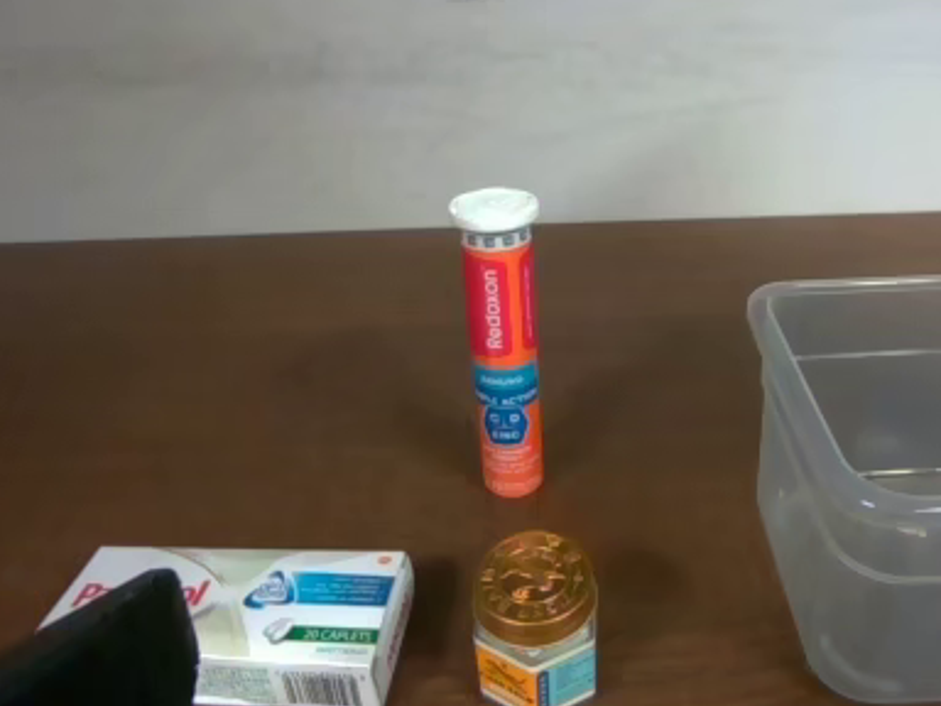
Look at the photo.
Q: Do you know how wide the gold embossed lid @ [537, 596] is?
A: approx. 1.5 inches
